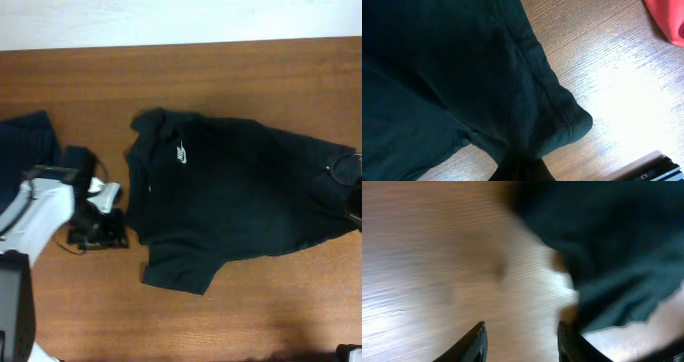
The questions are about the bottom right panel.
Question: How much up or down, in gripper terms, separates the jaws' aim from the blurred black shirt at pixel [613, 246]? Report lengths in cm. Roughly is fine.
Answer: 3cm up

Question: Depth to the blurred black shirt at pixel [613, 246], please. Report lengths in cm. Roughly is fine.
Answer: 12cm

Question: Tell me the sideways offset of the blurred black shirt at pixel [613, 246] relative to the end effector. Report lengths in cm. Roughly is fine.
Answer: 7cm to the right

